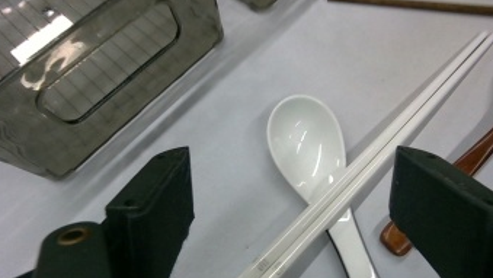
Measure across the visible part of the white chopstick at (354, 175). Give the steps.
Real size: about 1.4 cm
Endpoints: (346, 167), (364, 184)
Size in the image = sqrt((364 - 346)^2 + (184 - 167)^2) = 25 px
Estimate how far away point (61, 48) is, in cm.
14.0
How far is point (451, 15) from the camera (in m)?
0.226
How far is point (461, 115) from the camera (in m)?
0.195
